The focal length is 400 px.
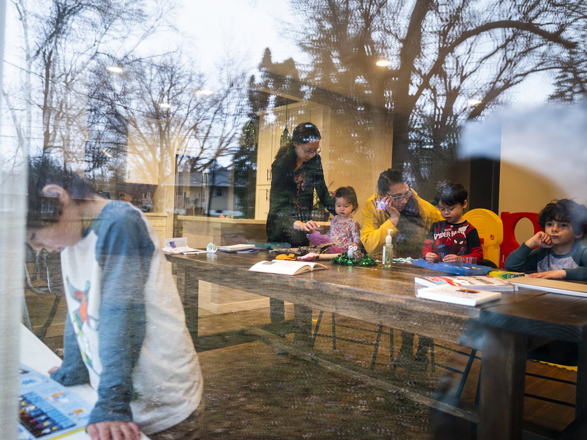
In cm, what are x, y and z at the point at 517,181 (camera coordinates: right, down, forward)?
(62, -11, 112)

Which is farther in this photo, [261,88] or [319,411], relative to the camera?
[261,88]

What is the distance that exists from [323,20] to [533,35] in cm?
74

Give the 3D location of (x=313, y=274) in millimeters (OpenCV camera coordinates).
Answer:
(65, 175, 1293)

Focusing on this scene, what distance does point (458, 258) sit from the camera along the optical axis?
137 cm

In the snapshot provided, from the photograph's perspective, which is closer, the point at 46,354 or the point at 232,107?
the point at 46,354

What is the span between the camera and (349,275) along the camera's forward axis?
1.26m

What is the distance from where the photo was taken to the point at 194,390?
1239 mm

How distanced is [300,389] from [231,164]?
77 centimetres

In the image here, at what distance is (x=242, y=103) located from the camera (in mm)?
1470

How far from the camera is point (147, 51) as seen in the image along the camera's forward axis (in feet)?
4.27

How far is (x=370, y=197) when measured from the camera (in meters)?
1.45

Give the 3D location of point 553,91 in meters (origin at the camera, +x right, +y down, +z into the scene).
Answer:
(0.71, -0.35, 1.10)

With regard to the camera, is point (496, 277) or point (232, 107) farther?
point (232, 107)

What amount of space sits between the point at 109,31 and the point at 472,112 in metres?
1.17

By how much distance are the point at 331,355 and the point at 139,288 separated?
640 mm

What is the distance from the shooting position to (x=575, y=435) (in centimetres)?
108

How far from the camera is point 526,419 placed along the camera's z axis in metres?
0.92

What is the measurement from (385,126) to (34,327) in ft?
4.32

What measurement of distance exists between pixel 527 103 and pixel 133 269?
1256mm

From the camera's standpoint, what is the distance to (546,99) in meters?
1.11
